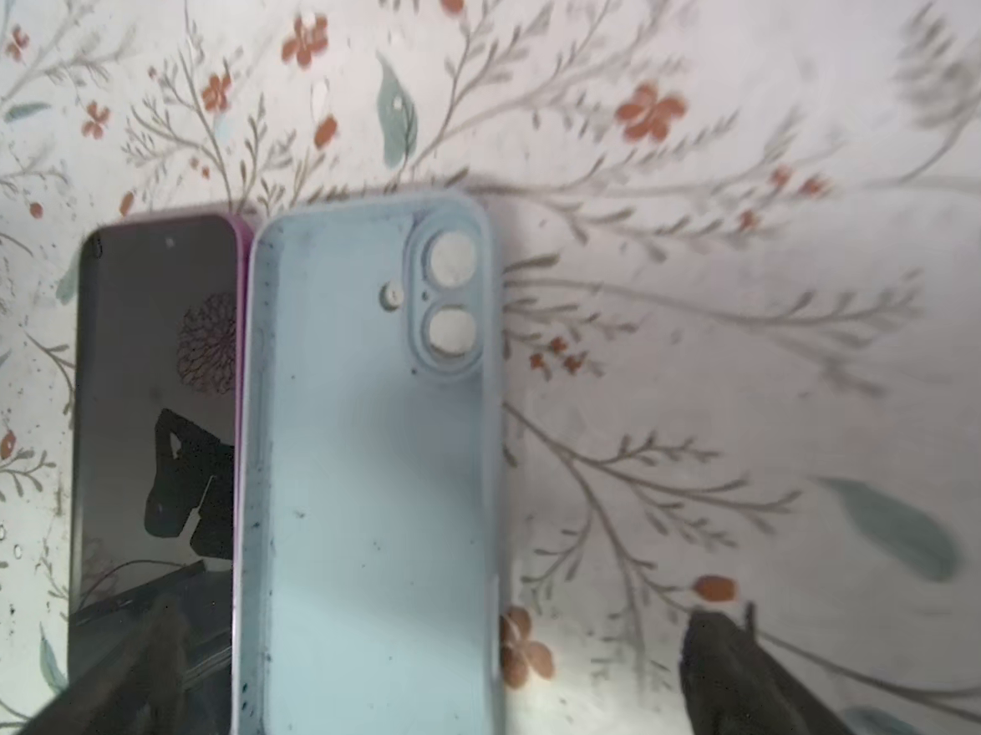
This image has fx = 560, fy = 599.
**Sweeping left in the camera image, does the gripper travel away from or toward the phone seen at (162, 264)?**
toward

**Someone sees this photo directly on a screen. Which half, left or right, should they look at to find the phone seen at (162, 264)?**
left

